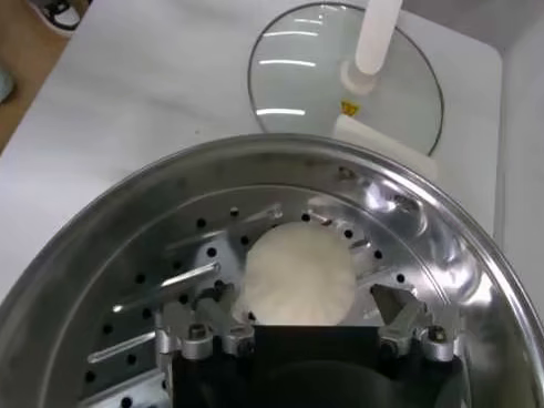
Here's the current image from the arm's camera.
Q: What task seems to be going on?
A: Moving a bun in or out of a steamer
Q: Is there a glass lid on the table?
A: Yes, there is
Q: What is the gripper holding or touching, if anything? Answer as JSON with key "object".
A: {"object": "round white bun"}
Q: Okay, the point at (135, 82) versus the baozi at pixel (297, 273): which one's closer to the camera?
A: the baozi at pixel (297, 273)
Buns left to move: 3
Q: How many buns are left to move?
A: 3 buns
